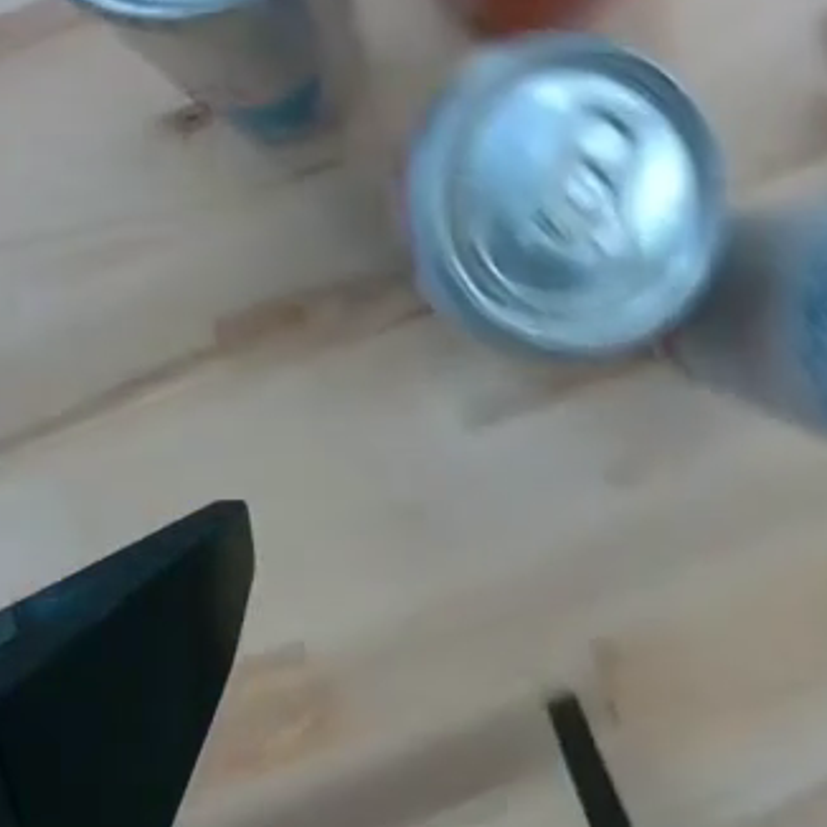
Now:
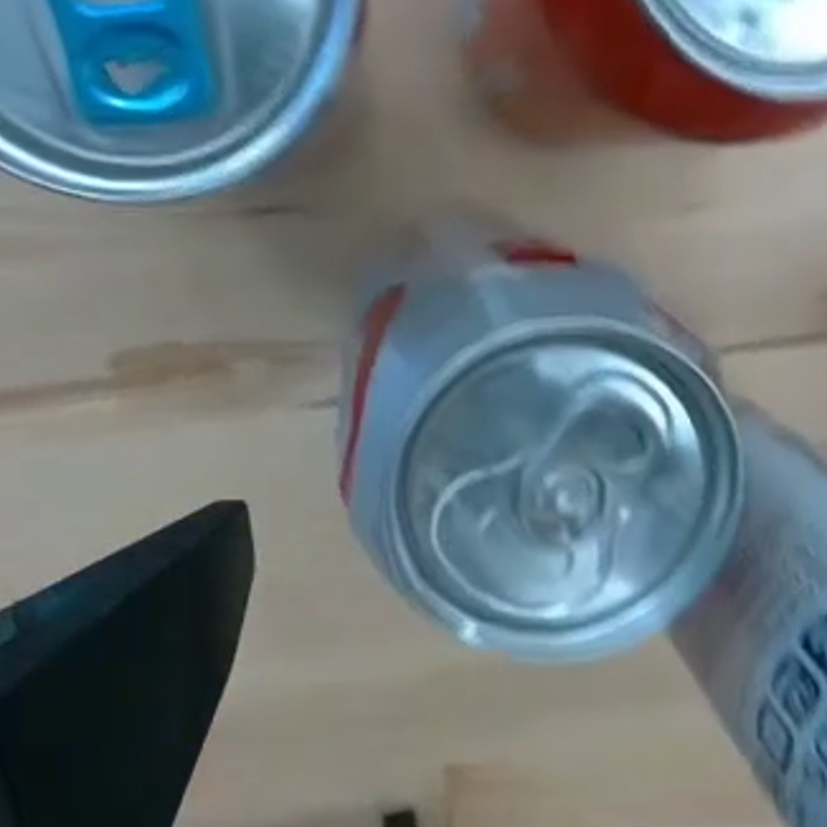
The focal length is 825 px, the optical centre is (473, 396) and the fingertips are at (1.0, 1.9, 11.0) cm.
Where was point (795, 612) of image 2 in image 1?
[811, 292]
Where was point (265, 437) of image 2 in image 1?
[355, 366]
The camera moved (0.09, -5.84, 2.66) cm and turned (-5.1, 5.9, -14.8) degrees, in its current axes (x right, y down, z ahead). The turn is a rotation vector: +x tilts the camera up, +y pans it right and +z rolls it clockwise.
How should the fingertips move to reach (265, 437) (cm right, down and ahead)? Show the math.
Same point in image 1: (355, 366)
Lens distortion: small
Without the rotation = (355, 366) rotated by (5.1, -5.9, 14.8) degrees = (288, 250)
Shift in y = 250 - 437 = -187 px
Pixels from centre = 250 - 396 = -146 px
Depth = (focal length * move down - pixels from centre * move ahead) / shift = (825 * (-5.84) - (-146) * 2.66) / (-187) = (-4818 - (-388.36)) / (-187) = -4429.64 / (-187) = 23.7 cm
Right of the camera = (x - centre x) * depth / focal length = (265 - 473) * 23.7 / 825 = -6.0 cm
Down from the camera = (y - centre y) * depth / focal length = (437 - 396) * 23.7 / 825 = 1.2 cm
Offset = (right, down, depth) - fingertips = (-6.0, 1.2, 23.7) - (1.0, 1.9, 11.0) = (-7.0, -0.7, 12.7) cm
Between the fingers? no
